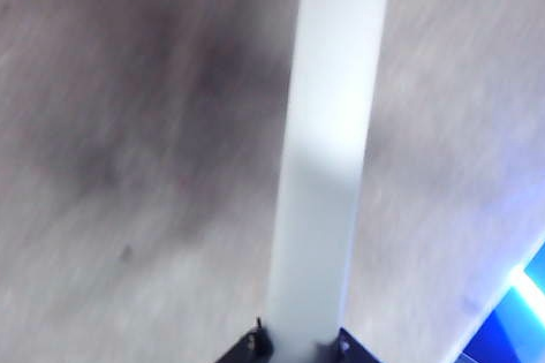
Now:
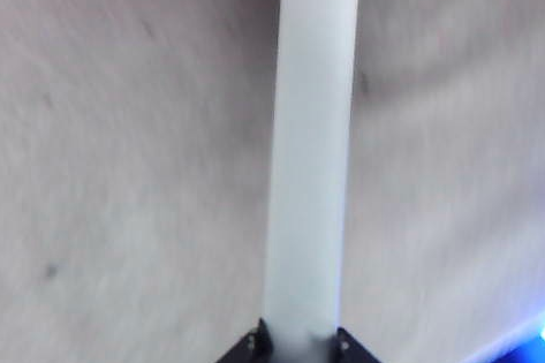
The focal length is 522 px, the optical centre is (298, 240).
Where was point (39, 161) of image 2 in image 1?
out of view
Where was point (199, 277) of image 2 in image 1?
out of view
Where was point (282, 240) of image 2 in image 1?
moved
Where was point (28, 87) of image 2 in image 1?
out of view
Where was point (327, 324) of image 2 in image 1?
moved
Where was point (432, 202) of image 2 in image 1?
hidden
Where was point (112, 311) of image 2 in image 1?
out of view
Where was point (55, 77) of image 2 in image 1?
out of view
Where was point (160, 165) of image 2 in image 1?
out of view
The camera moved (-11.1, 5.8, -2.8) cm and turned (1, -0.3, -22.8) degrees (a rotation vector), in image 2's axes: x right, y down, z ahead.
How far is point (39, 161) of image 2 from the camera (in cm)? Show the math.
Match in image 1: out of view, so can't triangulate
Depth by eye: about 31.2 cm
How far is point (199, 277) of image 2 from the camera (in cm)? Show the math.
Match in image 1: out of view, so can't triangulate
Depth by eye: about 29.9 cm
